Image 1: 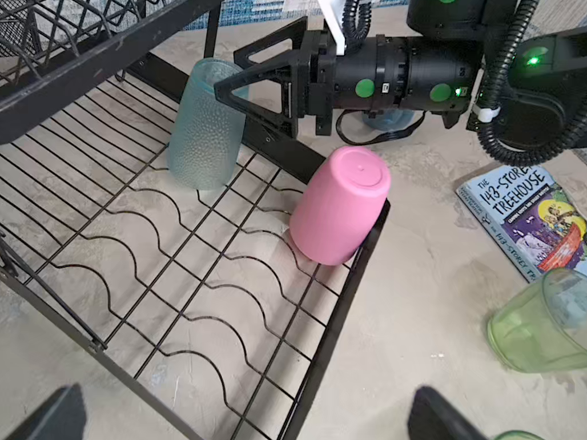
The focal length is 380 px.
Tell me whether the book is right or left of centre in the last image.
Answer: Right.
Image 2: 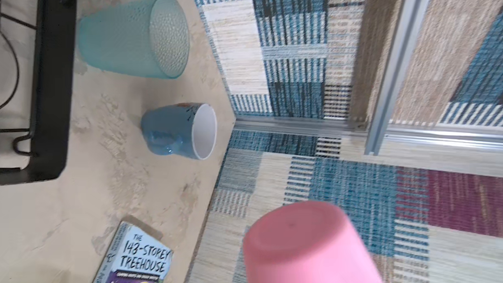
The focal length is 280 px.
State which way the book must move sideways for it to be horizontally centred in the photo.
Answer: Right.
